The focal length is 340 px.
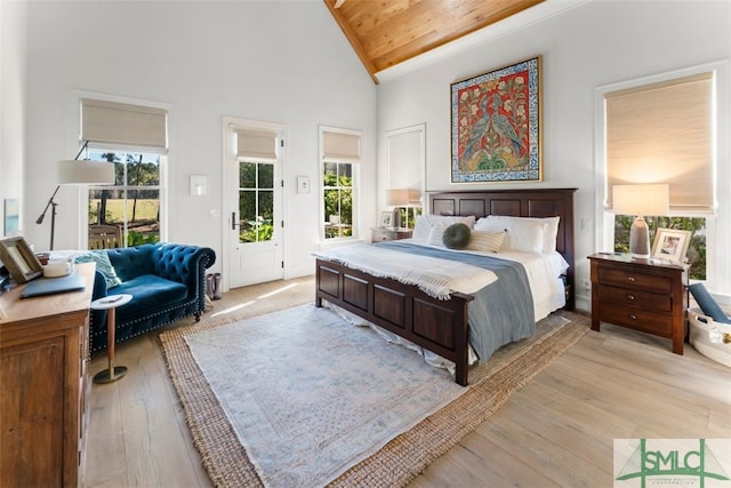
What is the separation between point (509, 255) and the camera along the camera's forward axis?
3.56 m

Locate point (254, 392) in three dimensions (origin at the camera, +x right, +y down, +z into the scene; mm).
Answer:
(-773, 1030, 2393)

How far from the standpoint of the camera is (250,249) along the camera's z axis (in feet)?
17.2

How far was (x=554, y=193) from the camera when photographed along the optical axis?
408cm

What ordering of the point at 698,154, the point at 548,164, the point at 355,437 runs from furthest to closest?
the point at 548,164 > the point at 698,154 > the point at 355,437

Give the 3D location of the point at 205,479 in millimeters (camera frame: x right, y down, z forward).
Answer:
(-779, 1142, 1674)

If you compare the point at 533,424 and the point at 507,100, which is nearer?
the point at 533,424

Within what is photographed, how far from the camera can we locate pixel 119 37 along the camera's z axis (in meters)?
3.97

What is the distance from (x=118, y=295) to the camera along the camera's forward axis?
2898mm

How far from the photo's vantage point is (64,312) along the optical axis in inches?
58.6

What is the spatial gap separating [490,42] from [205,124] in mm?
4023

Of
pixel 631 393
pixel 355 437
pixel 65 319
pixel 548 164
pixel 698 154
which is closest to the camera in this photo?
pixel 65 319

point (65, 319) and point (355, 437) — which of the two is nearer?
point (65, 319)

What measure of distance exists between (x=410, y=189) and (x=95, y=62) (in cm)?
445

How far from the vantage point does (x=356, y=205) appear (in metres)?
6.48

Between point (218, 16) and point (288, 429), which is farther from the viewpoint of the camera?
point (218, 16)

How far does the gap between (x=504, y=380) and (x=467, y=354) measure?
354mm

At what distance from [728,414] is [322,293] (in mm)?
3376

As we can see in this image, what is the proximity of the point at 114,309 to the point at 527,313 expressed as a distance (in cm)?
341

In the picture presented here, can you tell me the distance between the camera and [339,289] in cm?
375

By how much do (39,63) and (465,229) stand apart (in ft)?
15.8

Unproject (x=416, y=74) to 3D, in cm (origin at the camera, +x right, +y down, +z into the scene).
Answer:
(85, -282, 575)

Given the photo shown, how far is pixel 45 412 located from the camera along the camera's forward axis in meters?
1.46
